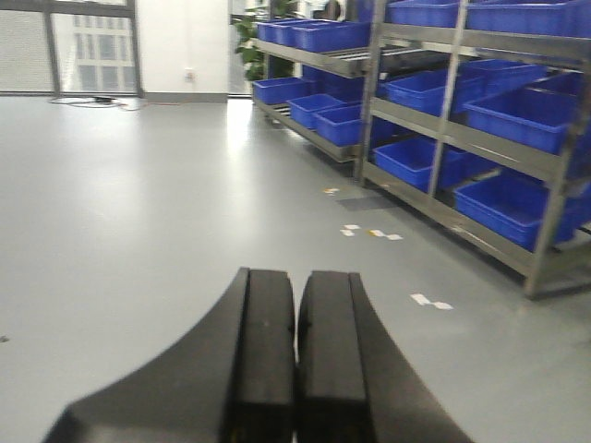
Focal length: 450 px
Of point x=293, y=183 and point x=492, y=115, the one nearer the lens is point x=492, y=115.
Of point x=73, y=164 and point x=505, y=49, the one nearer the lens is point x=505, y=49.
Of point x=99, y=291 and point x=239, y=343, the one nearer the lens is point x=239, y=343.
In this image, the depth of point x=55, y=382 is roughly 4.3 feet.
